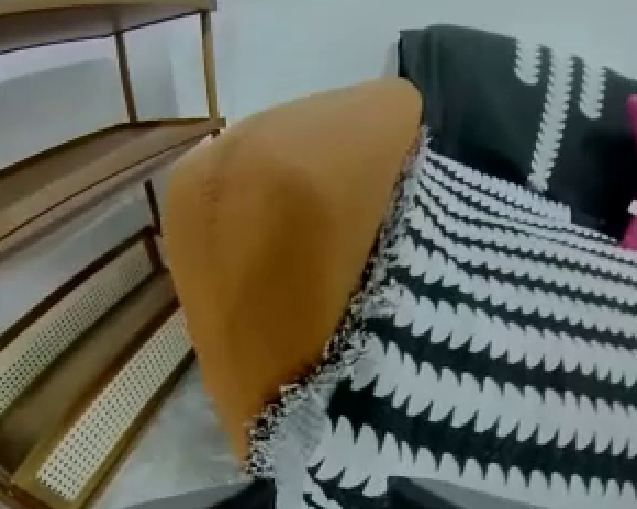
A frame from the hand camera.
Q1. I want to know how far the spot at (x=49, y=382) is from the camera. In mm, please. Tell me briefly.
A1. The camera sees the spot at (x=49, y=382) at a depth of 635 millimetres.

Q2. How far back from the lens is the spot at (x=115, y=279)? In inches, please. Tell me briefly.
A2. The distance from the camera to the spot at (x=115, y=279) is 34.6 inches.

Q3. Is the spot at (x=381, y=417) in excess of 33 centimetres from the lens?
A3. No.

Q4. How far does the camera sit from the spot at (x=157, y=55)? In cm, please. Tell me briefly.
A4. Relative to the camera, the spot at (x=157, y=55) sits at a depth of 73.5 centimetres.

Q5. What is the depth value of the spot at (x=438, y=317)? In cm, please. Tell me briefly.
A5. Measured from the camera, the spot at (x=438, y=317) is 27.7 centimetres away.

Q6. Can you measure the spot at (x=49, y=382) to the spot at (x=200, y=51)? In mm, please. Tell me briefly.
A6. Going straight from the spot at (x=49, y=382) to the spot at (x=200, y=51) covers 839 millimetres.

